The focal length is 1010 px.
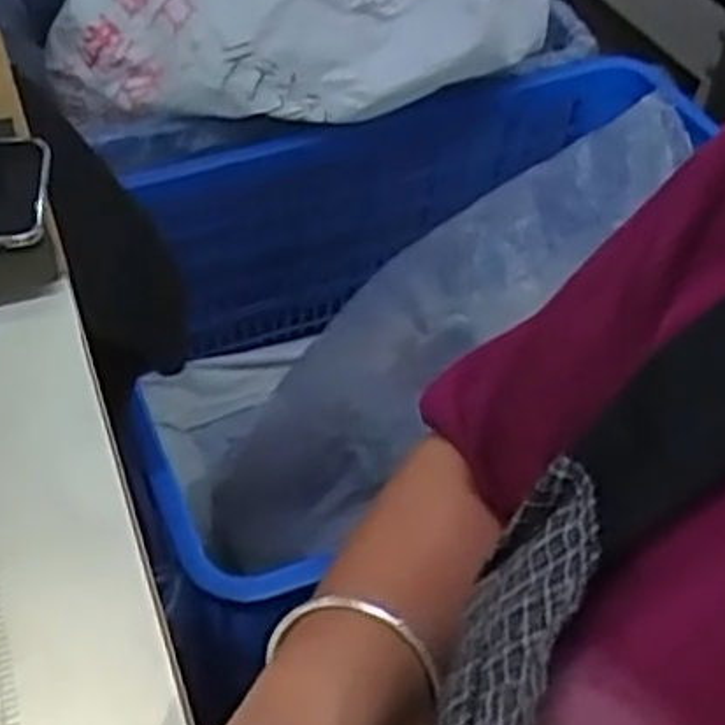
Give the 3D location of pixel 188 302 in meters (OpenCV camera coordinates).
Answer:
(-0.169, -0.058, 0.969)

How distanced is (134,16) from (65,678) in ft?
2.169

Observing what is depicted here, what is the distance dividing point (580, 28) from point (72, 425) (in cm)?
76.7

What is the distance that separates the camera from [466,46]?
0.859 metres

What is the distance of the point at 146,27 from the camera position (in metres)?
0.880

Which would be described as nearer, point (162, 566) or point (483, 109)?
point (162, 566)

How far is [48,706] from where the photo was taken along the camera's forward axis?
0.385 metres

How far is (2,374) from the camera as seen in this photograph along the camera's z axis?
486 mm

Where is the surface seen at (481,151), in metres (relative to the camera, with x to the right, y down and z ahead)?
(0.121, -0.215, 1.030)

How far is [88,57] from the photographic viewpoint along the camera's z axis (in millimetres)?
861

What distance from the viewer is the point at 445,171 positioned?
1025 mm

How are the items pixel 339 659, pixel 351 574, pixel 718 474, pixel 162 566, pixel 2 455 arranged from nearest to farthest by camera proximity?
1. pixel 718 474
2. pixel 339 659
3. pixel 351 574
4. pixel 2 455
5. pixel 162 566

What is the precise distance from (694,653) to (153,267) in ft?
2.363

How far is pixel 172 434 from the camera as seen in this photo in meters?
1.027

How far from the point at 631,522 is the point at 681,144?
0.555m

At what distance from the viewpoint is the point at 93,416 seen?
19.12 inches

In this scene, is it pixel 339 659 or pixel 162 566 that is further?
pixel 162 566

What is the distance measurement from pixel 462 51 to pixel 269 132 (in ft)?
0.592

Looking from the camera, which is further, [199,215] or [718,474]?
[199,215]

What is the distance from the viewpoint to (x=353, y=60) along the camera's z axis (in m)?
0.871

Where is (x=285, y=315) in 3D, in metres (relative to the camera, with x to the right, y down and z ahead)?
(-0.083, -0.051, 1.079)

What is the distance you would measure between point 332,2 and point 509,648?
0.687 m

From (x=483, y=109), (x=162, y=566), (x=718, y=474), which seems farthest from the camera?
(x=483, y=109)
